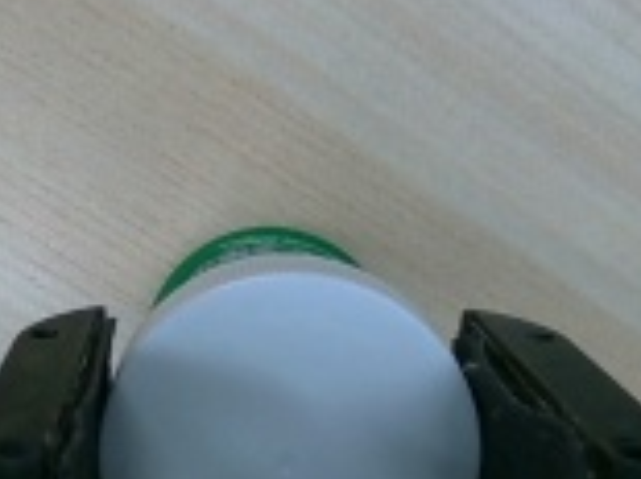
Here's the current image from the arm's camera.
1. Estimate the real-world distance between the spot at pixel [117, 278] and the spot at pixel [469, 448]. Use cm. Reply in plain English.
Looks like 8.0 centimetres.
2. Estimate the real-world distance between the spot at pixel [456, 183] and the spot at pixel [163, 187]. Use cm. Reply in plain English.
Looks like 4.7 centimetres.
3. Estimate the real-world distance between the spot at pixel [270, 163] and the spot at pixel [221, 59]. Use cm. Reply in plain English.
Looks like 1.8 centimetres.
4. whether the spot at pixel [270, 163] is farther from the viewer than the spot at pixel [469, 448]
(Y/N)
Y
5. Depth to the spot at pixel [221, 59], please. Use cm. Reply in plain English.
Somewhere near 14.4 centimetres.
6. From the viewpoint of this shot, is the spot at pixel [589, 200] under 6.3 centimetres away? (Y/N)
N
